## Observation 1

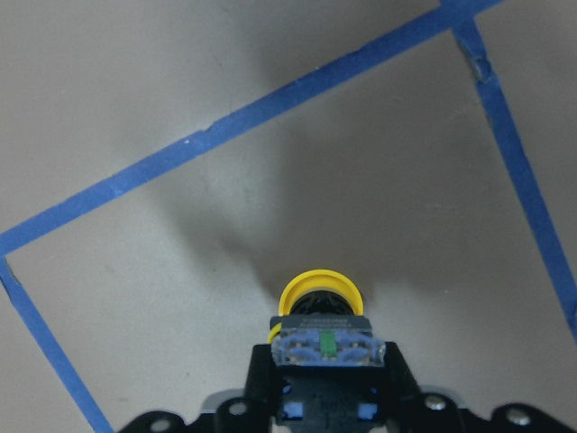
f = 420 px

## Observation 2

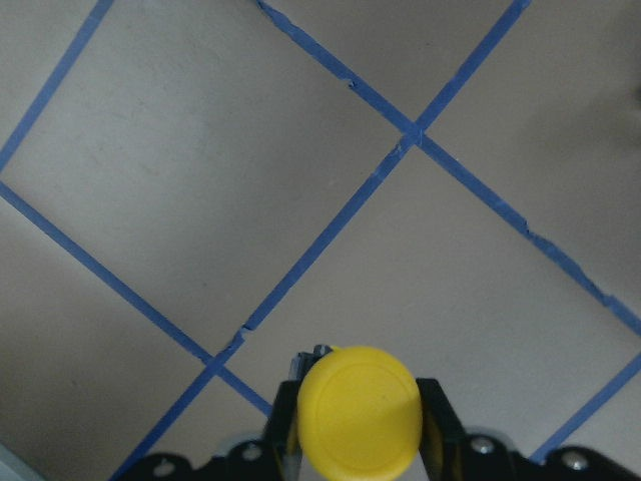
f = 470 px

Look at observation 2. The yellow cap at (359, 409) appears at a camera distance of 14.2 cm.
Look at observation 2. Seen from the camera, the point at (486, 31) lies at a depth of 32.5 cm.
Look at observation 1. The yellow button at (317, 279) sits 19.5 cm from the camera.
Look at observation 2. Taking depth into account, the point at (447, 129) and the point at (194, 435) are 32.2 cm apart.
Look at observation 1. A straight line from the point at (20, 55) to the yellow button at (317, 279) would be 16.9 cm long.
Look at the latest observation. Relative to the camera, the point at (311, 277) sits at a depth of 36.5 cm.
